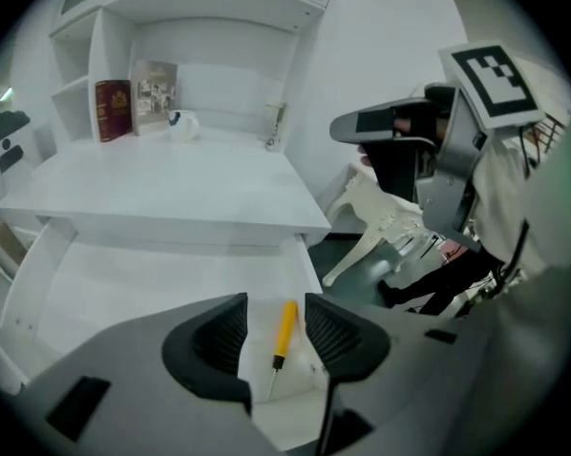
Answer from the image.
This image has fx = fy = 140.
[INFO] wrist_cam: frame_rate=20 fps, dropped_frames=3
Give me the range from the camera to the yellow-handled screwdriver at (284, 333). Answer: roughly 20.7 centimetres
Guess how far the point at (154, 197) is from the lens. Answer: roughly 16.7 centimetres
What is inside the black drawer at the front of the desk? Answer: The drawer is white, not black; it holds a screwdriver.
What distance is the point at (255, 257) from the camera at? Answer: roughly 29.0 centimetres
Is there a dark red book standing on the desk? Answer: Yes, there is.
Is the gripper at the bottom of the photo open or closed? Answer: The gripper is open, with a gap between its two black fingers.
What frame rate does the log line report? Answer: The log line reports a frame rate of 20 fps.
